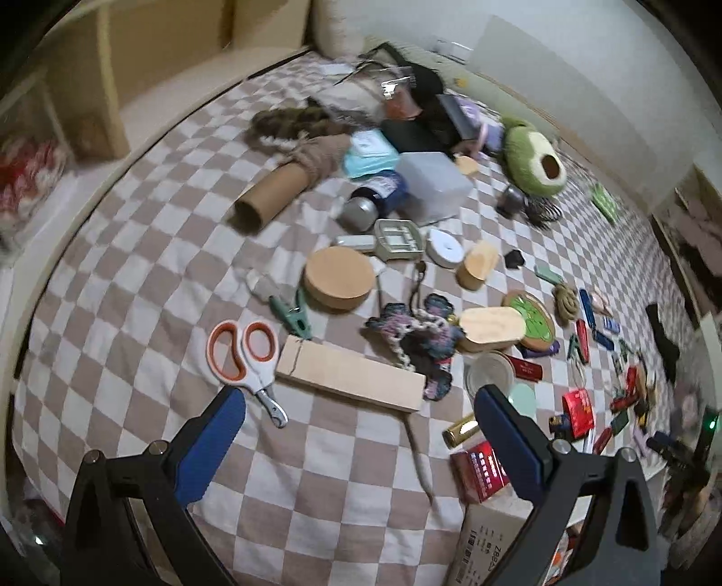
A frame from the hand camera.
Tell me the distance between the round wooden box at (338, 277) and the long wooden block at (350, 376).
The distance is about 3.6 inches.

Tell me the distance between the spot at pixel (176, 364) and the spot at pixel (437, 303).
The distance is about 9.8 inches.

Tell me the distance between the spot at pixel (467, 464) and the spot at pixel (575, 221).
The distance is about 27.0 inches.

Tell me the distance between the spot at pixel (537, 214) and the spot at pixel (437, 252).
The distance is about 11.7 inches.

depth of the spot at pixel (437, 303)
Somewhere near 10.7 inches.

